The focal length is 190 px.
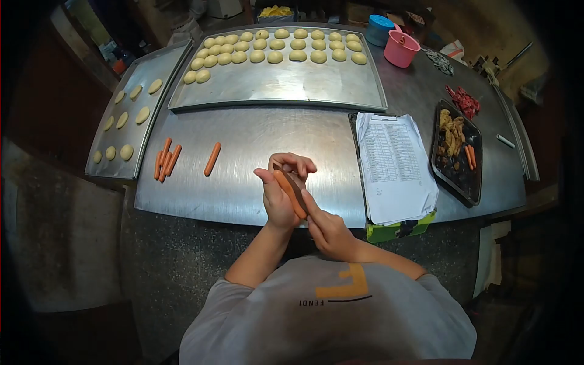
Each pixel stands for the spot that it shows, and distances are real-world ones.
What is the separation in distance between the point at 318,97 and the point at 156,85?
2.146ft

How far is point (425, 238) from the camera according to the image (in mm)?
1186

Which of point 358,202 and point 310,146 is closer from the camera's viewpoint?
point 358,202

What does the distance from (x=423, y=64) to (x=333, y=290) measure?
37.55 inches

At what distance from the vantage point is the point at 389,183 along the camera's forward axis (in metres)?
0.421

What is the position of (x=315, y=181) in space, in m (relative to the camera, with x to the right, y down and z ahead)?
(0.069, 0.009, 0.444)

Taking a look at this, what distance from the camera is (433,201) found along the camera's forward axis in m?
0.390

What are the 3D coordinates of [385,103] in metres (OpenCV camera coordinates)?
(0.297, -0.224, 0.478)

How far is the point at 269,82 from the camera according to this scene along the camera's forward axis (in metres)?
0.537

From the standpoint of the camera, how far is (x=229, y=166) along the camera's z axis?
46.5 cm

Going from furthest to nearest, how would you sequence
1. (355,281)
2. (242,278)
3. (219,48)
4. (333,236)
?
(219,48), (242,278), (333,236), (355,281)

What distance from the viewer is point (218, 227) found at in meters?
1.339

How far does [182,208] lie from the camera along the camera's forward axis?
443 millimetres

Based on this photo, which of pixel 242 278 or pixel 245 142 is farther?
pixel 245 142

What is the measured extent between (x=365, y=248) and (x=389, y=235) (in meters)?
0.149

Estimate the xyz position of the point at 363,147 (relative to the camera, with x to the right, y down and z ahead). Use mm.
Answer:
(197, -79, 450)

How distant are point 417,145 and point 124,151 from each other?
0.972 metres

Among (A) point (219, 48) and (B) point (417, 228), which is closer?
(B) point (417, 228)

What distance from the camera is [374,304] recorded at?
6.94 inches

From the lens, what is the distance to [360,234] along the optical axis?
0.403 meters

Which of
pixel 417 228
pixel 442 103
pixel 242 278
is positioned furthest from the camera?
pixel 442 103

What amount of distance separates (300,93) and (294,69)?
0.120 m

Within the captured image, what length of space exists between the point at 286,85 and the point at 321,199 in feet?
1.183
